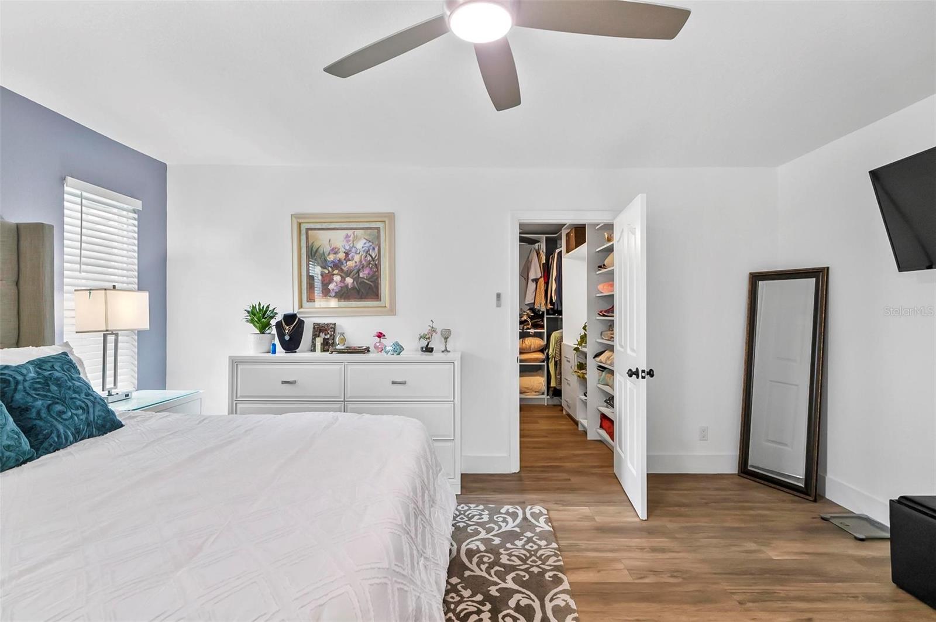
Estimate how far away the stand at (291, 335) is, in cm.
318.5
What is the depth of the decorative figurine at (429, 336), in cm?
320.5
